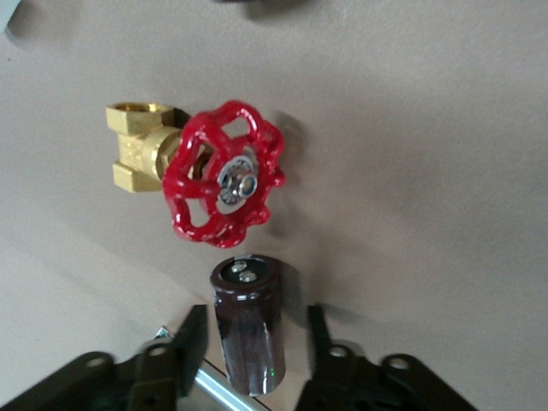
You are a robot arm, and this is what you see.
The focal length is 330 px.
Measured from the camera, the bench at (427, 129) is 4 in away.
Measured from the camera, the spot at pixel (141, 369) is 4 in away.
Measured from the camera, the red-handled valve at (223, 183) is 4 in away.
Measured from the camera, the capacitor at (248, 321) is 5 in away.
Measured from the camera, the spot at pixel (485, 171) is 4 in away.
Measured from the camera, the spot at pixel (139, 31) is 5 in away.
